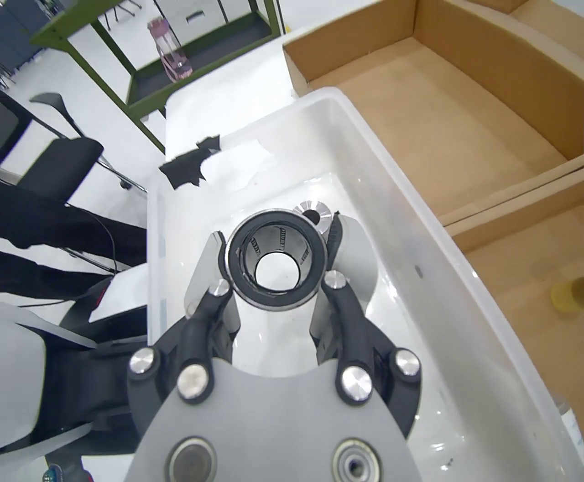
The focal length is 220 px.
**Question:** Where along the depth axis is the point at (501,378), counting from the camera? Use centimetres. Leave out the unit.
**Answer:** 9.4

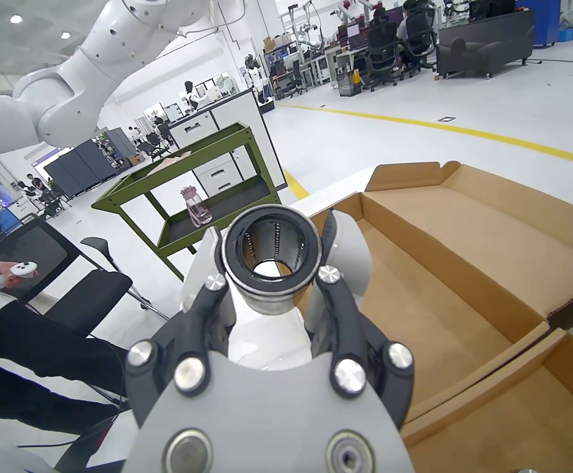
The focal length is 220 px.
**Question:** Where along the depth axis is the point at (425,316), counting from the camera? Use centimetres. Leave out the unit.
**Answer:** 27.1

